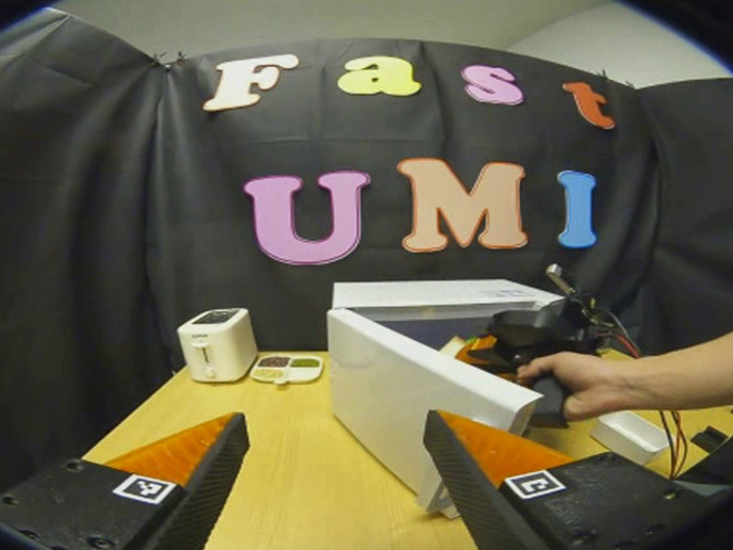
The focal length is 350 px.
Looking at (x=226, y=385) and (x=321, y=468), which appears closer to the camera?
(x=321, y=468)

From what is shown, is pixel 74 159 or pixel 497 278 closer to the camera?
pixel 74 159

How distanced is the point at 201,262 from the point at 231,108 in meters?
0.476

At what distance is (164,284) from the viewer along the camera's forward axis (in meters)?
0.794

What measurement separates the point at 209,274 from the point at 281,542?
2.428 ft

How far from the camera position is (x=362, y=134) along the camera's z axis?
79.1cm

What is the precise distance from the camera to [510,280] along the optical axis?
0.893 meters

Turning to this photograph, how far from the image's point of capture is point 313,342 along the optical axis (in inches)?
34.69

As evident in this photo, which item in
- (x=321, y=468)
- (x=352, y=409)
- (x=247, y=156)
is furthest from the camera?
(x=247, y=156)

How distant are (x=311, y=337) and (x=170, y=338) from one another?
405mm

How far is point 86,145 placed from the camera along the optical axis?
1.745ft

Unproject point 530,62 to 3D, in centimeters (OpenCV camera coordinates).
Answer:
(52.8, -75.2, 76.9)

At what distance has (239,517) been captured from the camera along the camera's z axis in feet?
0.861

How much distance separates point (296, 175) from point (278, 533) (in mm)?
808

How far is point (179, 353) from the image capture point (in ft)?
2.732

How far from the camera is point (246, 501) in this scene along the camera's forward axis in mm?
293

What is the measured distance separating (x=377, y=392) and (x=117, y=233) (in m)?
0.739

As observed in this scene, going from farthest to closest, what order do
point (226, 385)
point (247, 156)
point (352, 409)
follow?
point (247, 156) → point (226, 385) → point (352, 409)

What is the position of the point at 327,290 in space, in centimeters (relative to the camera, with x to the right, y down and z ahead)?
(-9.8, 4.4, 85.5)

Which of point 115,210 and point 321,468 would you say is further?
point 115,210

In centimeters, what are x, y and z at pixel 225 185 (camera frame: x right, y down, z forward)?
(-35.1, -26.1, 78.2)

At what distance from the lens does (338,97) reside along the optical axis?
0.766 m

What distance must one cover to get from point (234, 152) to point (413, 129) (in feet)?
1.511
